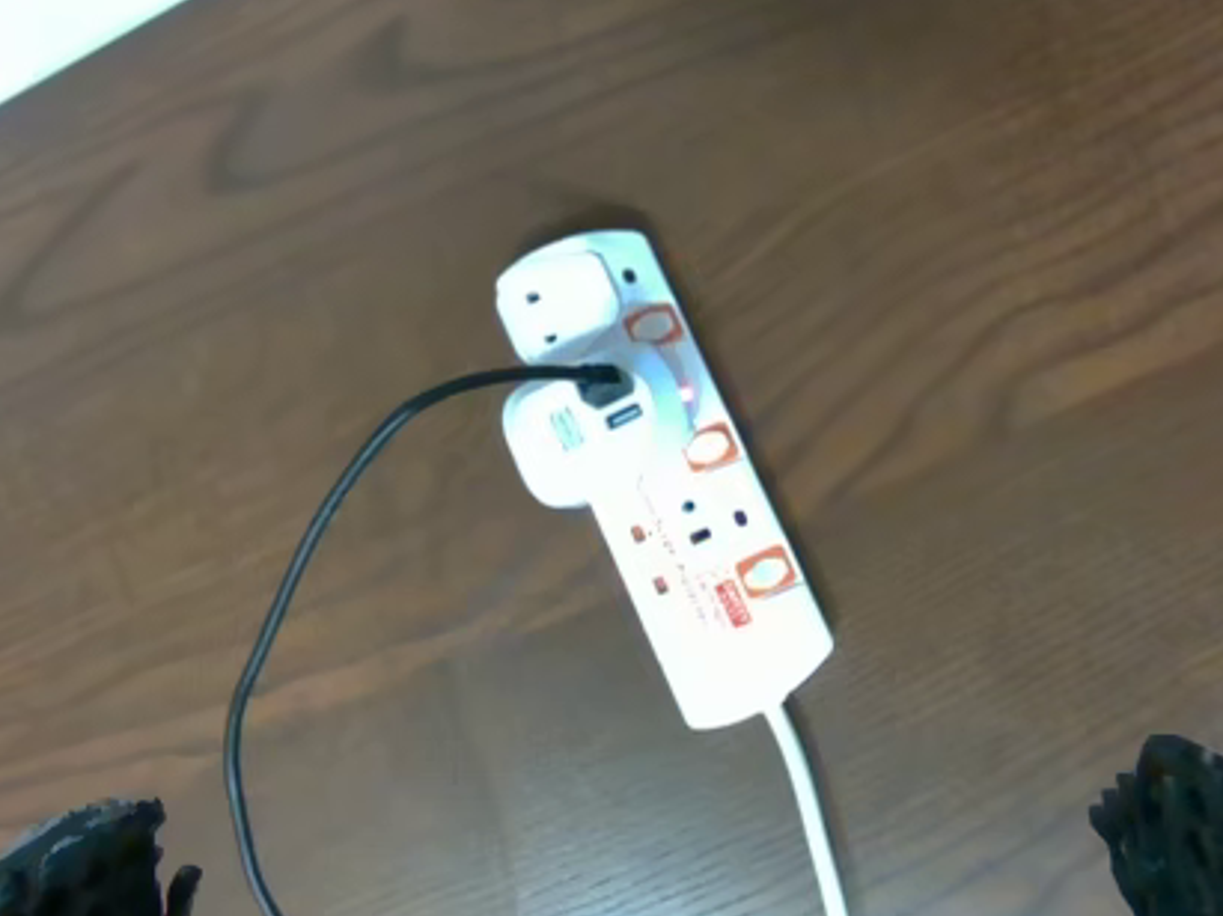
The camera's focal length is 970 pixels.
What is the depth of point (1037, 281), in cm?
39.5
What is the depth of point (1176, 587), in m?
0.38
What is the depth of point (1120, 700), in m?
0.38
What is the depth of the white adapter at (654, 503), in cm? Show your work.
Physical size ≈ 20.8 cm
Edges: (536, 250), (752, 714)
Size in pixels = √((752 − 536)² + (714 − 250)²) = 512 px
Depth = focal length × physical size / size in pixels = 970 × 20.8 / 512 = 39.4 cm
